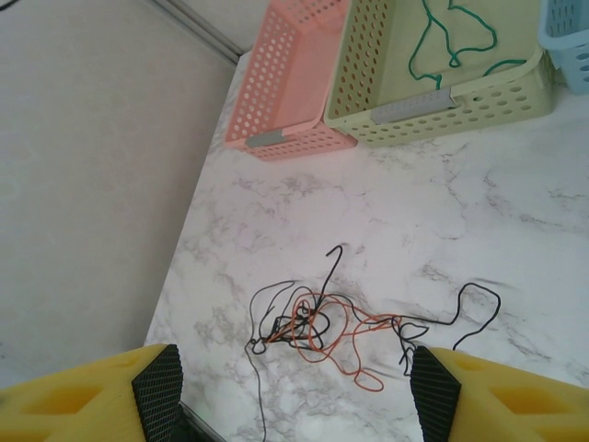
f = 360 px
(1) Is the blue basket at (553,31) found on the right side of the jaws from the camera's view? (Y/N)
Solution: Y
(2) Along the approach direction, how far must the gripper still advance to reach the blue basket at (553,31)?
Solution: 23.8 centimeters
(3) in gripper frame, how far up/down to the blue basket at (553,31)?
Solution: up: 8.4 centimeters
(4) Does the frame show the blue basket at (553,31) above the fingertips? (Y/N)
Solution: Y
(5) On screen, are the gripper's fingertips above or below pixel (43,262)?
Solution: below
